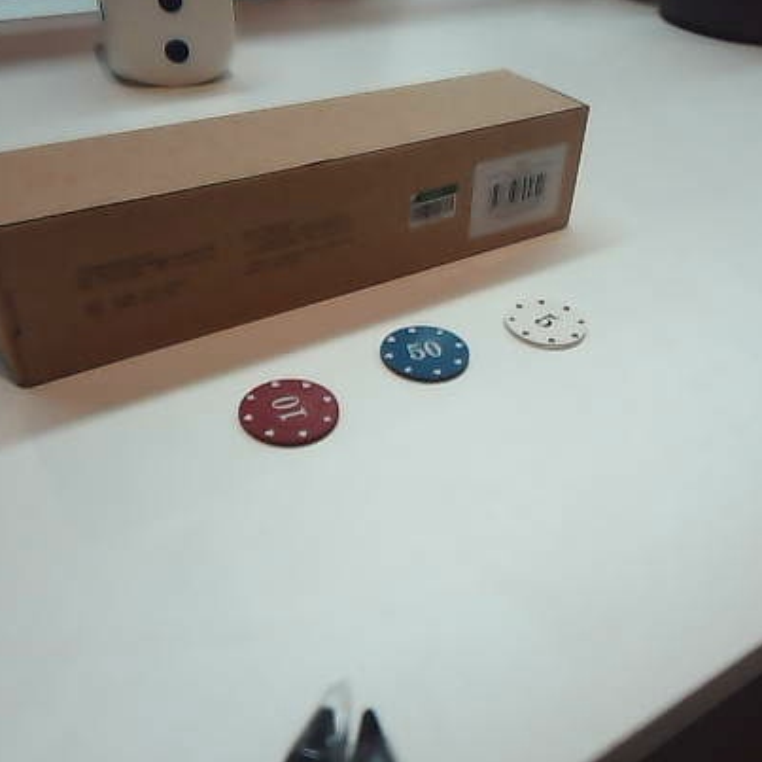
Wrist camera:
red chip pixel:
[290, 413]
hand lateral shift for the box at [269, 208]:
6 cm left
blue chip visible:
true
